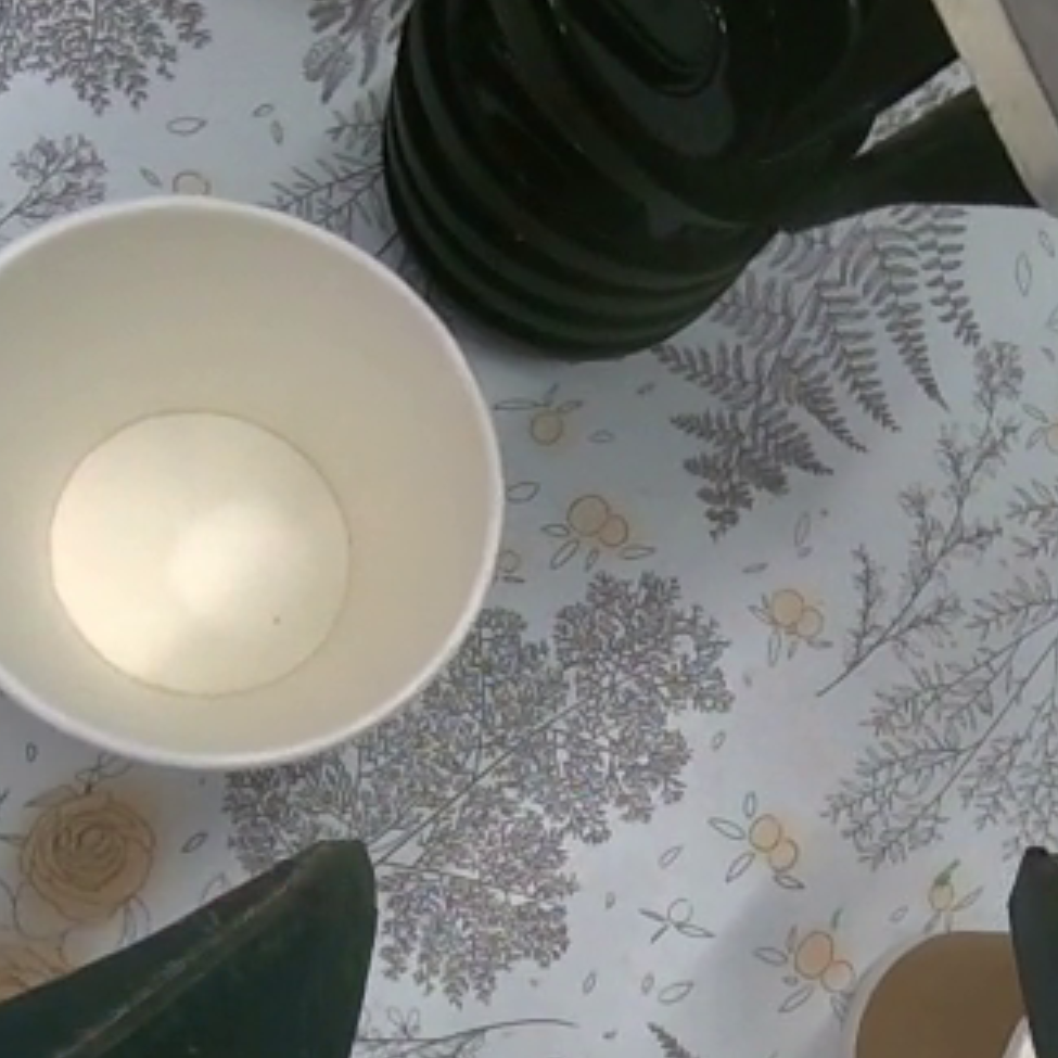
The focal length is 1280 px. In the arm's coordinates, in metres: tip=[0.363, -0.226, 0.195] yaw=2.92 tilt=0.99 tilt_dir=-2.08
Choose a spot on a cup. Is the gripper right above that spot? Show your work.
Cup: at (203, 483)
Going straight down, the gripper lands at: (417, 836)
Gap right in the image ≈ -0.051 m
Gap up in the image ≈ 0.076 m
Image right, in the arm's axes = (cos(yaw), sin(yaw)) = (cos(2.92), sin(2.92)) = (-0.976, 0.220)
Image up, in the arm's axes = (-sin(yaw), cos(yaw)) = (-0.220, -0.976)
Move = gap right * image right + gap up * image up = -0.051 * (-0.976, 0.220) + 0.076 * (-0.220, -0.976) = (0.033, -0.085) m
New position = tip + move = (0.363, -0.226) + (0.033, -0.085) = (0.396, -0.311) m
Distance to move = sqrt(0.033^2 + (-0.085)^2) = 0.091 m
Lined up (within 0.02 m)? 0.091 >= 0.02, so no
